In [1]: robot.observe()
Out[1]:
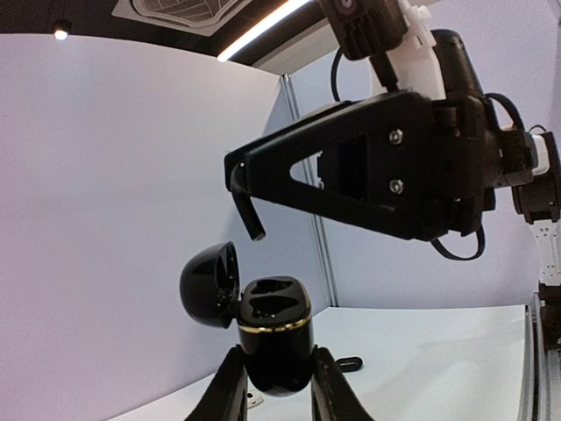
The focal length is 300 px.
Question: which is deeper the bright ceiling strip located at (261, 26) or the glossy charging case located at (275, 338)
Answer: Between the glossy charging case located at (275, 338) and the bright ceiling strip located at (261, 26), the one that lies farther from the camera is the bright ceiling strip.

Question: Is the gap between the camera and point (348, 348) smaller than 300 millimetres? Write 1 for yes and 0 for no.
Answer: 0

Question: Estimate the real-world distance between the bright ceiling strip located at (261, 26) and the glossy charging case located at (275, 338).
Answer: The bright ceiling strip located at (261, 26) and the glossy charging case located at (275, 338) are 2565 millimetres apart.

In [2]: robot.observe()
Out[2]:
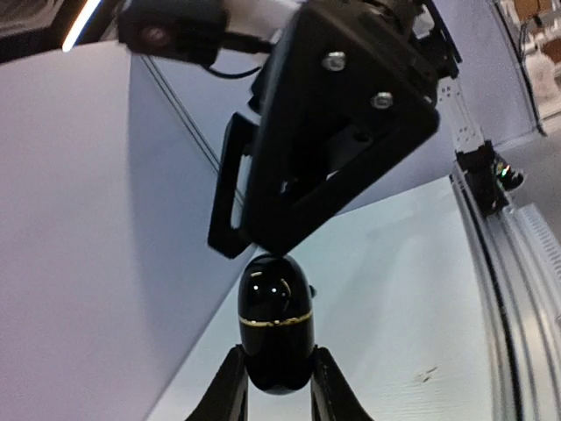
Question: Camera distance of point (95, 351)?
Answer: The z-distance from the camera to point (95, 351) is 531 millimetres.

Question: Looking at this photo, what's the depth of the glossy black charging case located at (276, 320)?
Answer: The range from the camera to the glossy black charging case located at (276, 320) is 79 millimetres.

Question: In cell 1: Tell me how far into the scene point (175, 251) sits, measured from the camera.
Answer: Relative to the camera, point (175, 251) sits at a depth of 712 millimetres.

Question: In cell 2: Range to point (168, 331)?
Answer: The scene depth at point (168, 331) is 709 millimetres.

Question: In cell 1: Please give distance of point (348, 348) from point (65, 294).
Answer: A straight line from point (348, 348) to point (65, 294) would be 694 millimetres long.

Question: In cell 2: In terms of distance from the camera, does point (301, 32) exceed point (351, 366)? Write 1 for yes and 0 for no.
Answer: 0

